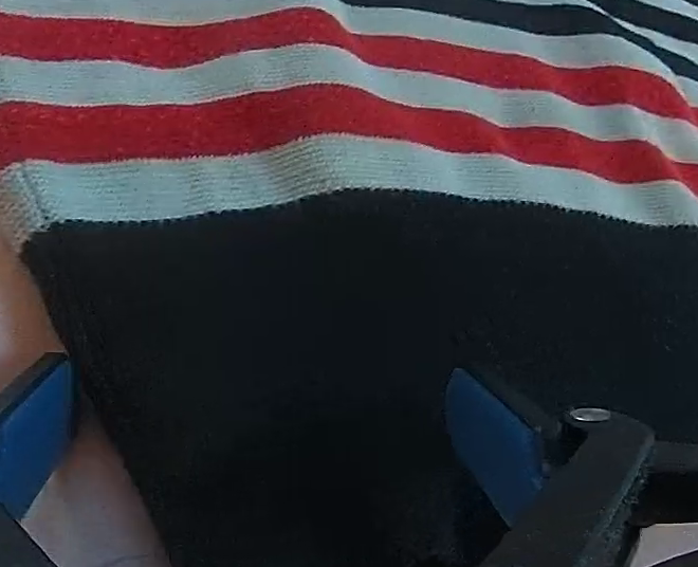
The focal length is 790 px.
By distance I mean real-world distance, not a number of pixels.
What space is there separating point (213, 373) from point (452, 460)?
0.179ft

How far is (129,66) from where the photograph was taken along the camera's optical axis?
0.192 m

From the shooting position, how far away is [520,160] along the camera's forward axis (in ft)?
0.734

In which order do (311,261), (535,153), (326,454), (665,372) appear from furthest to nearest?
(535,153)
(665,372)
(311,261)
(326,454)

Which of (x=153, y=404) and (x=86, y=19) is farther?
(x=86, y=19)

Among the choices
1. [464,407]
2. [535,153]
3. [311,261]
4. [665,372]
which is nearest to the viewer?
[464,407]

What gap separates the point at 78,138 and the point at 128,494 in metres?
0.083

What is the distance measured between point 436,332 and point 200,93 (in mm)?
84

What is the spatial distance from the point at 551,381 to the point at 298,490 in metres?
0.070

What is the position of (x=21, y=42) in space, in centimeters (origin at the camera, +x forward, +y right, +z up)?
(18.1, -8.3, 6.0)

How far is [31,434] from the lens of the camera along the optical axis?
0.374ft

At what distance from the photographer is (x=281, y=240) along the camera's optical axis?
178 millimetres

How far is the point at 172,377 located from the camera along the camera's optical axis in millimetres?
150

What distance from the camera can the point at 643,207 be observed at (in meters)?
0.236

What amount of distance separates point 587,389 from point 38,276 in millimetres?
131

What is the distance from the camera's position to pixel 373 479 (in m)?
0.159

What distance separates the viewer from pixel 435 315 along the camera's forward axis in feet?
0.599

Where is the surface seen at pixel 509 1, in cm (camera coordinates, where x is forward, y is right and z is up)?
(28.0, 6.2, 10.4)

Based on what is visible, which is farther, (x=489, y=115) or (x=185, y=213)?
(x=489, y=115)

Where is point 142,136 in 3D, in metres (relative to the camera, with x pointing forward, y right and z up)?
(0.180, -0.049, 0.034)

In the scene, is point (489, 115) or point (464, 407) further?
point (489, 115)

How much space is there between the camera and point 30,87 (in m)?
0.175

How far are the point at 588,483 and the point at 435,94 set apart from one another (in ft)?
0.524
